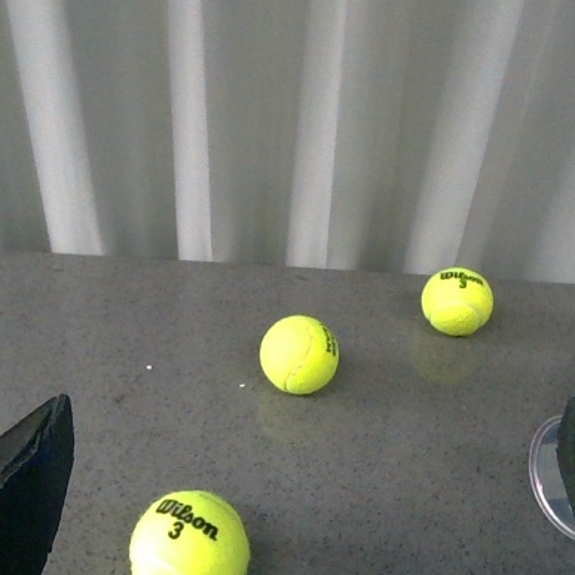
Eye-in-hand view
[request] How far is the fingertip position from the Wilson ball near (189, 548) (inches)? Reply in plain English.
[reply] roughly 9.8 in
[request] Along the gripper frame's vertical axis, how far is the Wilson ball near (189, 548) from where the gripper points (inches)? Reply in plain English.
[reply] Shift 8.2 in down.
